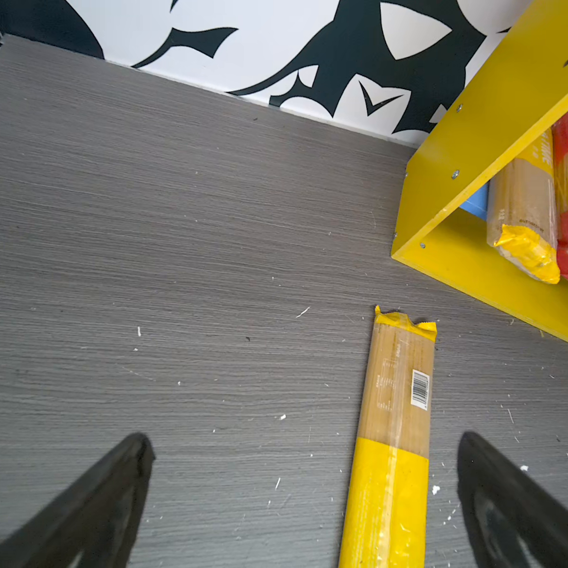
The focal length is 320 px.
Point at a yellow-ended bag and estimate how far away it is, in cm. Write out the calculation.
Pixel: (394, 443)
Edges: (357, 436), (429, 445)
Span in pixels = √((429 − 357)² + (445 − 436)²) = 73 px
True span ≈ 8.1 cm
Depth = focal length × true span ÷ span in pixels = 320 × 8.1 ÷ 73 = 35.5 cm
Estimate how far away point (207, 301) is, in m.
0.373
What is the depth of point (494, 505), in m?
0.075
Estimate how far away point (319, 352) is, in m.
0.388
